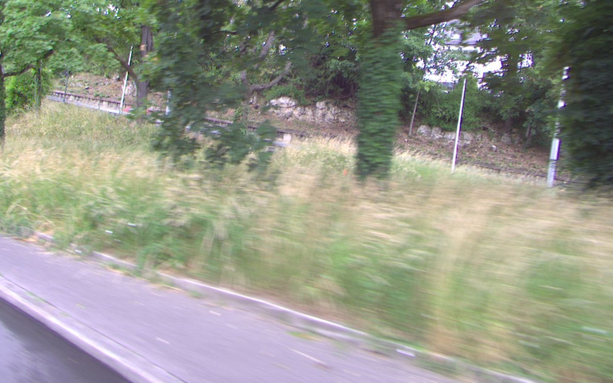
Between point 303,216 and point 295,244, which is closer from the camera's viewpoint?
point 295,244

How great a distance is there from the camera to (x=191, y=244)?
20.0 feet

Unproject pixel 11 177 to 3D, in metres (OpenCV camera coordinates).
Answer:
(-5.18, -0.23, 7.71)

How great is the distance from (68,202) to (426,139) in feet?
124

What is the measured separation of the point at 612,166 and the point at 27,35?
1546 centimetres

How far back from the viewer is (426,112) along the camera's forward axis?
1667 inches

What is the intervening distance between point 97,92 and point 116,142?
89.0ft

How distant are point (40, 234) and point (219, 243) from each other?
3.28 meters

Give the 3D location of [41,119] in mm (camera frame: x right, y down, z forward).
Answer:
(-17115, -4514, 28473)

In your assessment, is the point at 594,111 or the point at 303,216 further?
the point at 594,111

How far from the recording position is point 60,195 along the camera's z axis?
8.12m

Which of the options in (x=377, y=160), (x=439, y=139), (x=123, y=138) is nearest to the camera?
(x=377, y=160)

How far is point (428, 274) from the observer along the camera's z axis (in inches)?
173

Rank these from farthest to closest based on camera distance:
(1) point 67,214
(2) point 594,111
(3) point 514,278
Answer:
(2) point 594,111, (1) point 67,214, (3) point 514,278

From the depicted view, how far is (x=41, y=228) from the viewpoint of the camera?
275 inches

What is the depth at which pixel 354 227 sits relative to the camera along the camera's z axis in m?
5.25

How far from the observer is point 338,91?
43396 mm

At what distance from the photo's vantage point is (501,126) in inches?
1691

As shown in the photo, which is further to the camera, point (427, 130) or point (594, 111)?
point (427, 130)

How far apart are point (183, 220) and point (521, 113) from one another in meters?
44.7

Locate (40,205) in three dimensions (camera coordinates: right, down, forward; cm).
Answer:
(-436, 22, 725)

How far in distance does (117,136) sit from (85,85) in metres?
30.3

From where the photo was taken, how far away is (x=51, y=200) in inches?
292
